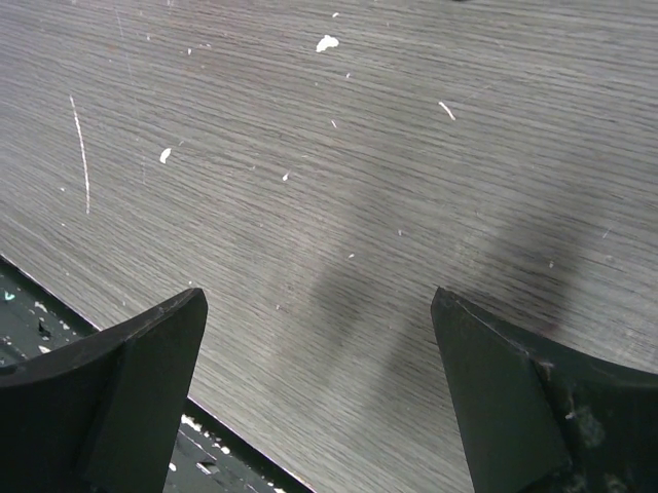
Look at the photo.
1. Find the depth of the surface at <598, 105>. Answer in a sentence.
The camera sees the surface at <598, 105> at a depth of 0.137 m.
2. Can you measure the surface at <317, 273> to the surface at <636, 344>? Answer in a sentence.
The real-world distance between the surface at <317, 273> and the surface at <636, 344> is approximately 0.120 m.
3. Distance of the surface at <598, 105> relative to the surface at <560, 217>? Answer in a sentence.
Measured in 3D, the distance from the surface at <560, 217> to the surface at <598, 105> is 0.040 m.
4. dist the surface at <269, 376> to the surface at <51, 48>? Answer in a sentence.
The vector from the surface at <269, 376> to the surface at <51, 48> has a length of 0.263 m.
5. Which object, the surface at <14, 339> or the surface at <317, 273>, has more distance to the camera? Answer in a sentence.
Looking at the surface at <14, 339> and the surface at <317, 273>, the one further back is the surface at <14, 339>.
